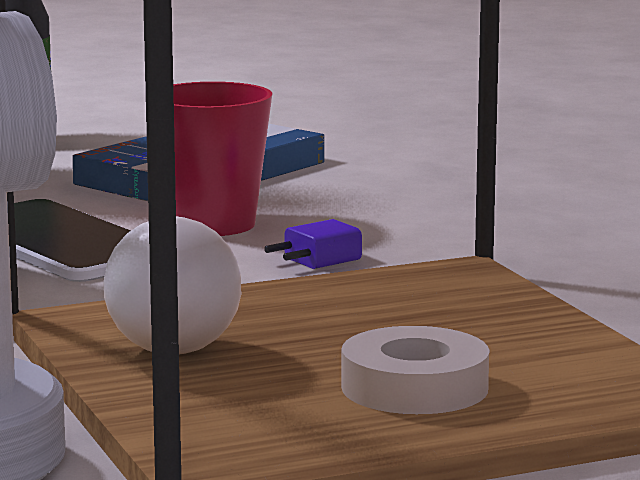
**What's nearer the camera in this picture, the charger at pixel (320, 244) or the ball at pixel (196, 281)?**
The ball.

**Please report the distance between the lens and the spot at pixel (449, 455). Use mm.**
853 millimetres.

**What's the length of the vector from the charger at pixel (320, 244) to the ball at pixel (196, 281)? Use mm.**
219 millimetres.

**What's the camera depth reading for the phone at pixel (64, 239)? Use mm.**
1189 millimetres.

